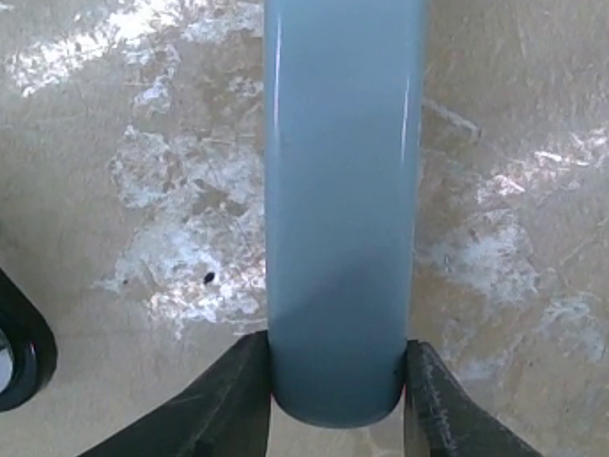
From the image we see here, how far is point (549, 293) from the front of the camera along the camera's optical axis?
166 millimetres

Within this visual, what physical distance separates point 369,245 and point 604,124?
0.224 ft

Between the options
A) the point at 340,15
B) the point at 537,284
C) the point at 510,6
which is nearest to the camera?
the point at 340,15

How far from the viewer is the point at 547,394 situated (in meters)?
0.176

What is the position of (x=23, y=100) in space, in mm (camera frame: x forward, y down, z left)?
(169, -30, 65)

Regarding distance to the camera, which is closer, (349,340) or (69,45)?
(349,340)

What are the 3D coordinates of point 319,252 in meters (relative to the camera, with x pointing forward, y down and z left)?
(0.124, 0.004, -0.003)

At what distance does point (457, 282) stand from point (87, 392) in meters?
0.106

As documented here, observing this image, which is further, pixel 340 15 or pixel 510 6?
pixel 510 6

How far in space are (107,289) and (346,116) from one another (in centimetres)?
9.4

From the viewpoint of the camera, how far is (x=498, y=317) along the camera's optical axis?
0.171 m

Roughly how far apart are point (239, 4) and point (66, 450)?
5.29 inches

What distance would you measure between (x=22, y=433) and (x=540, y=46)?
0.174 metres

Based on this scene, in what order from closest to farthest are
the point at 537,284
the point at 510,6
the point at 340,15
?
the point at 340,15 → the point at 510,6 → the point at 537,284

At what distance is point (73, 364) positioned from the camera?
193mm

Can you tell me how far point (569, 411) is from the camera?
17.7 centimetres

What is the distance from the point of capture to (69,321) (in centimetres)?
18.8

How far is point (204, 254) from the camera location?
17.6cm

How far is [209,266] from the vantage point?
17.7 cm

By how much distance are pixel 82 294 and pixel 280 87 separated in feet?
0.312

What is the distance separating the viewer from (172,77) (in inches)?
6.37

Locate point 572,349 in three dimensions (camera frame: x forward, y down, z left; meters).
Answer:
(0.171, 0.031, -0.069)

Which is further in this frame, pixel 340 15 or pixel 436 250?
pixel 436 250
